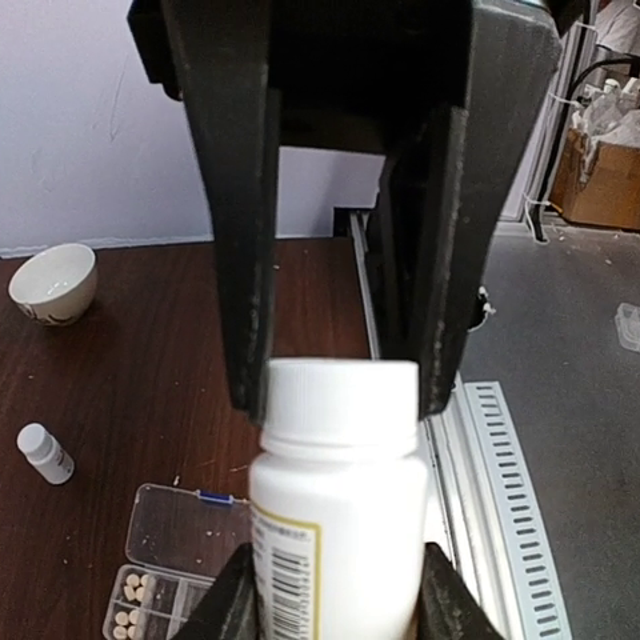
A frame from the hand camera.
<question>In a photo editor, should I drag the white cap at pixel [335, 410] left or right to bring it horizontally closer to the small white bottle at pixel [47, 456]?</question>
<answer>Left.</answer>
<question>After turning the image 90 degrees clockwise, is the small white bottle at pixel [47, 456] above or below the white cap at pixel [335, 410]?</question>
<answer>Above.</answer>
